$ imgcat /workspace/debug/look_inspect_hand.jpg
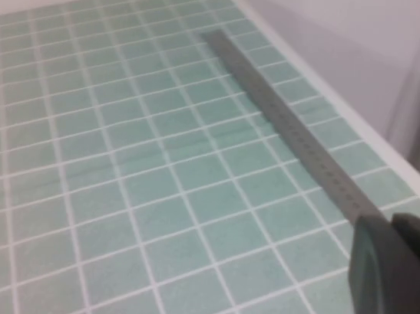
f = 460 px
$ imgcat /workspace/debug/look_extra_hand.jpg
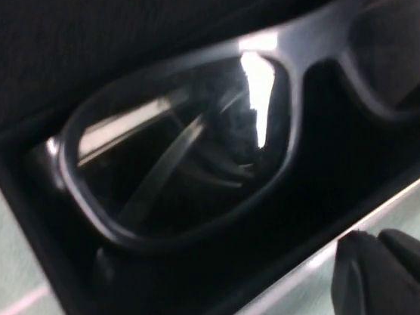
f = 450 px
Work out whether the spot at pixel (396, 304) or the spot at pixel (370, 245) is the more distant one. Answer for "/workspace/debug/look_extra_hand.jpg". the spot at pixel (370, 245)
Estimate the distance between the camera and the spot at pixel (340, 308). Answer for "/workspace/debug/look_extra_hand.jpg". 0.109 m
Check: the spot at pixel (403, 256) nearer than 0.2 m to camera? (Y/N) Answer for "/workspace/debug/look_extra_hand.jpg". Y
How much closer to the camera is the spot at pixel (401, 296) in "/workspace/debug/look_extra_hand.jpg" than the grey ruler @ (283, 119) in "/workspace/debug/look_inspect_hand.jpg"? 0.406 m
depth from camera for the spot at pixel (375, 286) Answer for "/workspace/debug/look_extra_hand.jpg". 0.085 m
